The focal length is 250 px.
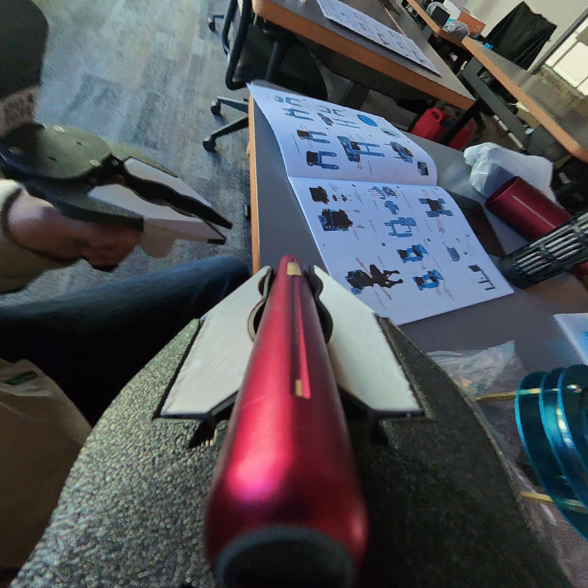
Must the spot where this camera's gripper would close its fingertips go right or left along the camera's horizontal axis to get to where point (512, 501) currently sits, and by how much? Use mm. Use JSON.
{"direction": "right", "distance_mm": 43}

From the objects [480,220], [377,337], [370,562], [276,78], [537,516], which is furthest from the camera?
[276,78]

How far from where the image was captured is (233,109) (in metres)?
1.666

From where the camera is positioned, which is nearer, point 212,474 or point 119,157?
point 212,474

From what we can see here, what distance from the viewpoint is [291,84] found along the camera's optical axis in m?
1.175

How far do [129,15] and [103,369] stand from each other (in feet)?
8.932

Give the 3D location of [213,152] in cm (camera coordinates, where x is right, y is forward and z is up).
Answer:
(-45.8, 140.6, 80.6)

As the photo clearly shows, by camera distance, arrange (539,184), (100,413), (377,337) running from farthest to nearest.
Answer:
(539,184) > (100,413) > (377,337)

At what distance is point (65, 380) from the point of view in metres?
0.286

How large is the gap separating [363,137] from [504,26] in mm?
3706

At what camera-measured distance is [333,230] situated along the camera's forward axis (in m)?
0.288

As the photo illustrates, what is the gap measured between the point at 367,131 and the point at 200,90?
179.3 centimetres

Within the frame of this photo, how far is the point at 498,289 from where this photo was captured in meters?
0.343

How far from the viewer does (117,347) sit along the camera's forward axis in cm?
33.0

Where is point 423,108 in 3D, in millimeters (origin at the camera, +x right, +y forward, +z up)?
(511, 972, 731)

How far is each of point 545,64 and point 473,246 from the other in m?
5.636

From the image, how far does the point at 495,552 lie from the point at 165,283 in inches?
17.93

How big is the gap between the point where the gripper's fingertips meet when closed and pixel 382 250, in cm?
18.8

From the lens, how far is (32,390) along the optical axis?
229 millimetres

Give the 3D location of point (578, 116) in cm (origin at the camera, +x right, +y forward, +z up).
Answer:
(176.2, 152.9, 110.2)

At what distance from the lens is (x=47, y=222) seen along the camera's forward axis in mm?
207

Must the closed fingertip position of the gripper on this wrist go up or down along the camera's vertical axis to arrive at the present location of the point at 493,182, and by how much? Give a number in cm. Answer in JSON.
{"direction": "up", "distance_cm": 19.1}

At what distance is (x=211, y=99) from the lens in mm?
1640

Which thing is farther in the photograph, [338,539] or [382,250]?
[382,250]

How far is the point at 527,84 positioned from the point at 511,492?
7.626 ft

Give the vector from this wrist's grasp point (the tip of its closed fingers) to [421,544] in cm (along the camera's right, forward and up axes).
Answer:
(2.1, -11.2, -5.6)

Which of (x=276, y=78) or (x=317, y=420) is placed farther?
(x=276, y=78)
